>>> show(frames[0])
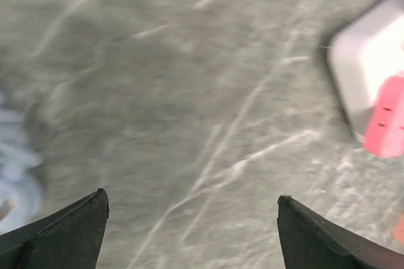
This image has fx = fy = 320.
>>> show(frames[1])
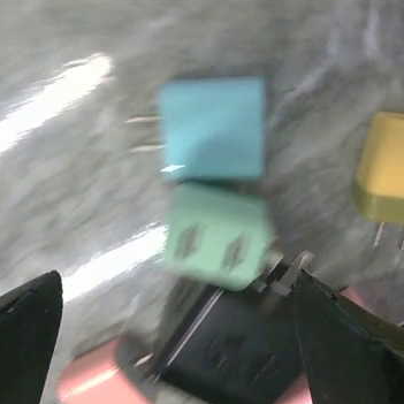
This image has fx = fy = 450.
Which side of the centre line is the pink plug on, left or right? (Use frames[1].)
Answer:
left
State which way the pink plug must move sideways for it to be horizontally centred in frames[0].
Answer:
left
